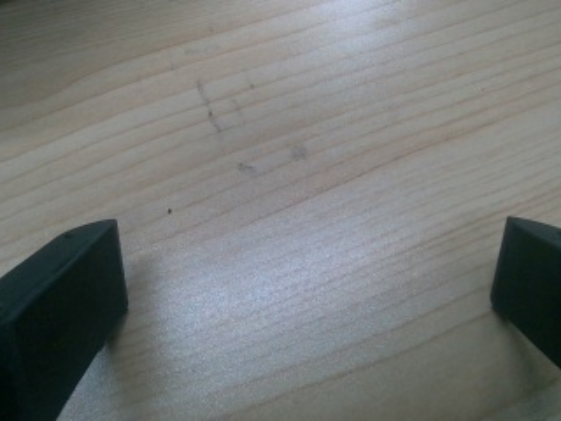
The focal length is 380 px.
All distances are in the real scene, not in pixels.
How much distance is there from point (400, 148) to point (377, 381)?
0.230 ft

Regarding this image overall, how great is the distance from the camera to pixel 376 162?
12.1cm

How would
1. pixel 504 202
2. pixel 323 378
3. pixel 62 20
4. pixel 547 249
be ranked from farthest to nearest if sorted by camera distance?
1. pixel 62 20
2. pixel 504 202
3. pixel 323 378
4. pixel 547 249

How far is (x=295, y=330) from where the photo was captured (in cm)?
10.0

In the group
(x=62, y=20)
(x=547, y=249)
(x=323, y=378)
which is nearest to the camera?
(x=547, y=249)

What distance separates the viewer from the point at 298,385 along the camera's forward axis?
0.095 meters

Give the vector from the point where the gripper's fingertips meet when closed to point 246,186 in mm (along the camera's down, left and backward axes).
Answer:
(-15, 17, -3)

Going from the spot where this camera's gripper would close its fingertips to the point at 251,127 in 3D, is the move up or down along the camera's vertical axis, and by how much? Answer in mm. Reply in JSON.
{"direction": "up", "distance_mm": 35}

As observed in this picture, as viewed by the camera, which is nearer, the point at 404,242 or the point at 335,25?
the point at 404,242

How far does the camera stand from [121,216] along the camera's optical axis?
0.112 meters

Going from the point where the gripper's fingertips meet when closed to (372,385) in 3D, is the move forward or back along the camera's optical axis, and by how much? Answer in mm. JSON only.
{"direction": "back", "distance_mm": 19}

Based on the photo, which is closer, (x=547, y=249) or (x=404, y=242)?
(x=547, y=249)

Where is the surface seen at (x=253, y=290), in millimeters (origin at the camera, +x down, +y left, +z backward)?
(22, 8, -104)

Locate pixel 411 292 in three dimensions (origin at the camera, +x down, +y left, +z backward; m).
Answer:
(0.022, -0.035, -0.104)

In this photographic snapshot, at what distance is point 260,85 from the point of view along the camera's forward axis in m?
0.134

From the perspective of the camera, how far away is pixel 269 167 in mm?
120

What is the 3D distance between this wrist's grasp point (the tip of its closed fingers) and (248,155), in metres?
0.031

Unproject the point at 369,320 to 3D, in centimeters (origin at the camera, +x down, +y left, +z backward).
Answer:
(2.9, -2.3, -10.1)

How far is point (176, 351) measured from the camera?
97mm

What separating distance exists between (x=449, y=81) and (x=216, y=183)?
90 mm

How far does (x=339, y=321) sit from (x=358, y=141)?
58 millimetres

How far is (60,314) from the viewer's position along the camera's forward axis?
0.063 m

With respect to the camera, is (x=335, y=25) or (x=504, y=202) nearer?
(x=504, y=202)

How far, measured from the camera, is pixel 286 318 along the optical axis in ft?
0.332

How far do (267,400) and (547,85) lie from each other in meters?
0.140

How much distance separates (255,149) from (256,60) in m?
0.039

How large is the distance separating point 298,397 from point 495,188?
3.32 inches
